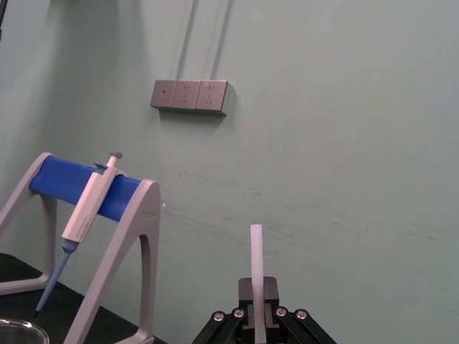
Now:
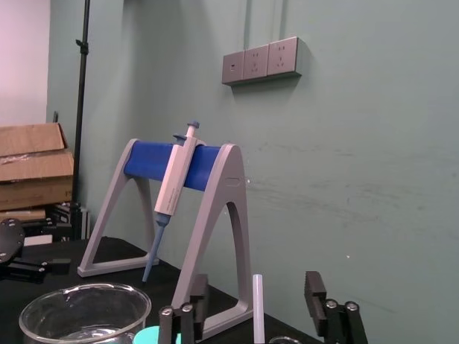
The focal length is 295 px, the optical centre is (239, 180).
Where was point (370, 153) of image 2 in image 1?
[276, 196]
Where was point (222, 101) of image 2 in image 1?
[148, 122]
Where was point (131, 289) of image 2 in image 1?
[29, 325]
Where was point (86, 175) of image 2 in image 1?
out of view
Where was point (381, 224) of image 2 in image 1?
[278, 259]
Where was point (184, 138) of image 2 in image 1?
[104, 168]
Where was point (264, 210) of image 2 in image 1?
[176, 235]
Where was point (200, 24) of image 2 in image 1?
[135, 42]
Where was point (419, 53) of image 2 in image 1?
[321, 119]
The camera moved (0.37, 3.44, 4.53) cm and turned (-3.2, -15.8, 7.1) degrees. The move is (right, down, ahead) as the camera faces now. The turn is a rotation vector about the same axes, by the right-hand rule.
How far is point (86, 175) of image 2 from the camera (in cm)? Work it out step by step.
Match in image 1: out of view, so can't triangulate
Estimated depth: about 171.1 cm
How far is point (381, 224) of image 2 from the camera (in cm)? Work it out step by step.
Match in image 1: (278, 259)
Lens distortion: small
Without the rotation = (278, 259) rotated by (3.2, 15.8, -7.1) degrees = (374, 236)
Disparity in y = 236 - 224 = 12 px
Pixels from centre = 236 - 180 = 56 px
Depth = (focal length * move down - pixels from centre * move ahead) / disparity = (295 * 3.44 - 56 * 4.53) / 12 = (1014.8 - 253.68) / 12 = 761.12 / 12 = 63.4 cm
